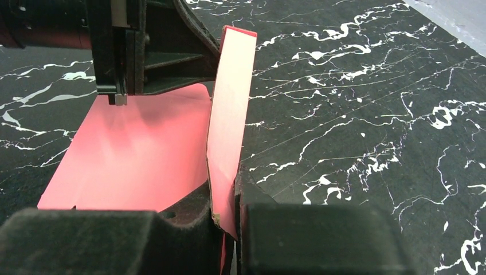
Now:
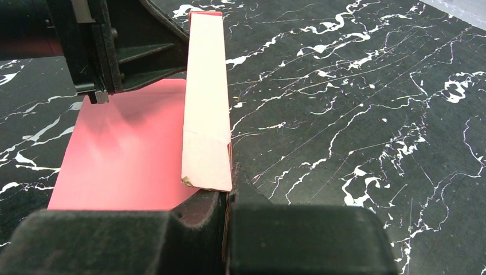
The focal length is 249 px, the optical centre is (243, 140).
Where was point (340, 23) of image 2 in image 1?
[344, 33]
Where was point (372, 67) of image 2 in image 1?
[364, 81]
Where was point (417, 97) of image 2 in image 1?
[402, 117]
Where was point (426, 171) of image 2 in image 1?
[390, 190]
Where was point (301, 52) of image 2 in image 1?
[296, 56]
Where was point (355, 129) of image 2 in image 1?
[331, 139]
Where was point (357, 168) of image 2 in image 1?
[323, 176]
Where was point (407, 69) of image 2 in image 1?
[400, 88]
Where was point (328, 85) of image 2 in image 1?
[316, 92]
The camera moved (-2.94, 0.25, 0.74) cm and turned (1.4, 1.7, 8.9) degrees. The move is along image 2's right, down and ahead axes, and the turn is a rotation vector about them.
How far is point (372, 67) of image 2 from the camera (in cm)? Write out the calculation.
Match in image 1: (364, 81)
Lens distortion: small
Without the rotation = (364, 81) rotated by (-1.4, -1.7, -8.9) degrees = (344, 71)
Shift in x = 344 - 372 = -28 px
Pixels from centre = 344 - 243 = 101 px
Depth = (focal length * move right - pixels from centre * move ahead) / shift = (249 * (-2.94) - 101 * 0.74) / (-28) = (-732.06 - 74.74) / (-28) = -806.8 / (-28) = 28.8 cm
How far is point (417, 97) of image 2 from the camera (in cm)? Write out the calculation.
Match in image 1: (402, 117)
Lens distortion: small
Without the rotation = (402, 117) rotated by (-1.4, -1.7, -8.9) degrees = (386, 100)
Shift in x = 386 - 417 = -31 px
Pixels from centre = 386 - 243 = 143 px
Depth = (focal length * move right - pixels from centre * move ahead) / shift = (249 * (-2.94) - 143 * 0.74) / (-31) = (-732.06 - 105.82) / (-31) = -837.88 / (-31) = 27.0 cm
